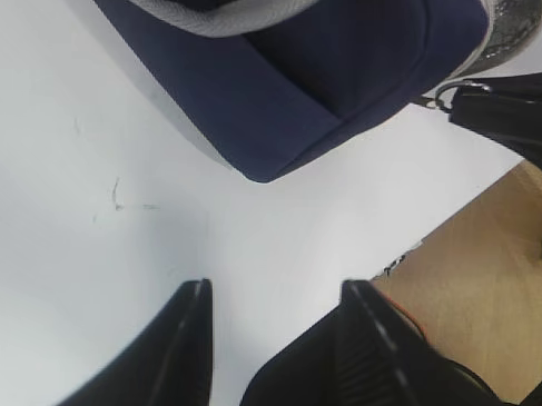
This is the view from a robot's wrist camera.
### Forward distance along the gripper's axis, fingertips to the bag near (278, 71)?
14.7 cm

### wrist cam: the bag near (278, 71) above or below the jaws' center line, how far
Up by 3.1 cm

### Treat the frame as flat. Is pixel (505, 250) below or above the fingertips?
Above

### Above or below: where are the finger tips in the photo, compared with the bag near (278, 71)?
Below

